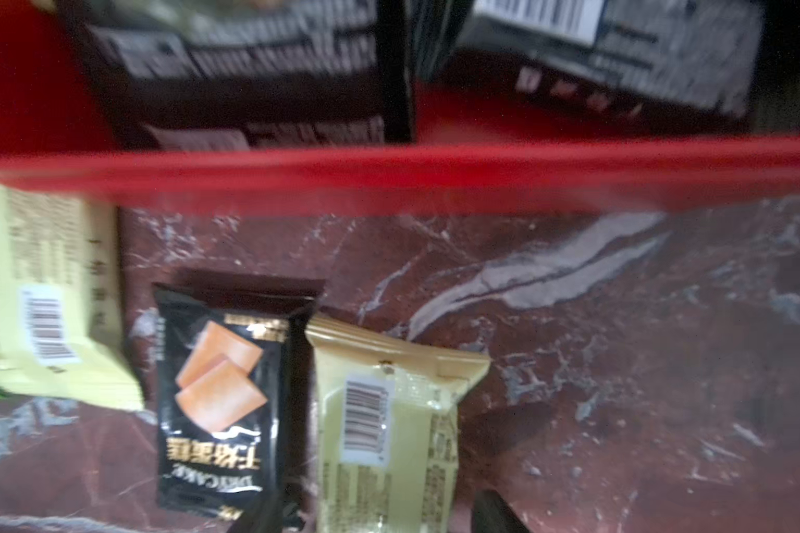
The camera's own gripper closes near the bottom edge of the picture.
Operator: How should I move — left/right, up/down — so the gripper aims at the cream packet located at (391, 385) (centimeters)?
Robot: right: 0.4, then up: 2.6
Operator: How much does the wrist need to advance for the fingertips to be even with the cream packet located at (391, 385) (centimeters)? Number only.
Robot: 1.7
